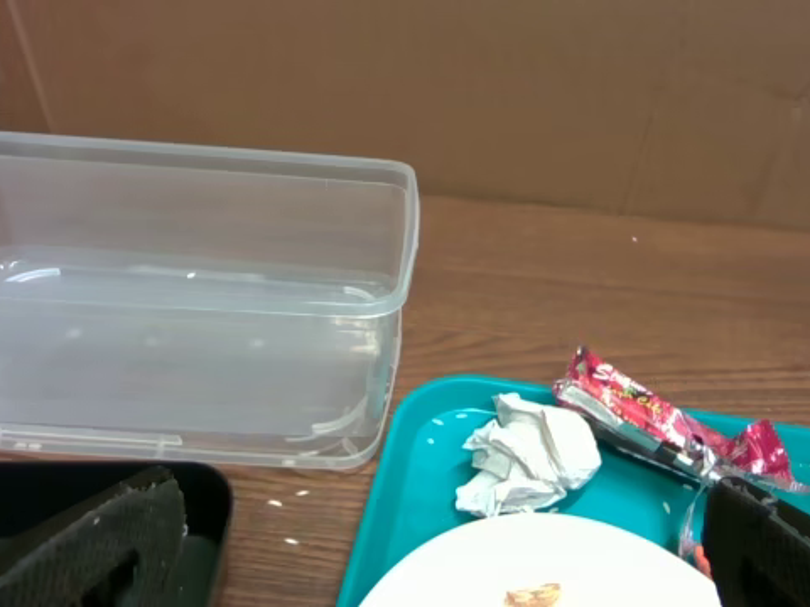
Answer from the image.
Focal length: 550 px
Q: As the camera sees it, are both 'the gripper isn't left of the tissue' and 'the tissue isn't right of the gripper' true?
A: no
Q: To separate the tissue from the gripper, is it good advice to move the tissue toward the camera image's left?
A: no
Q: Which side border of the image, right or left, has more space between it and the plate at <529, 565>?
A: left
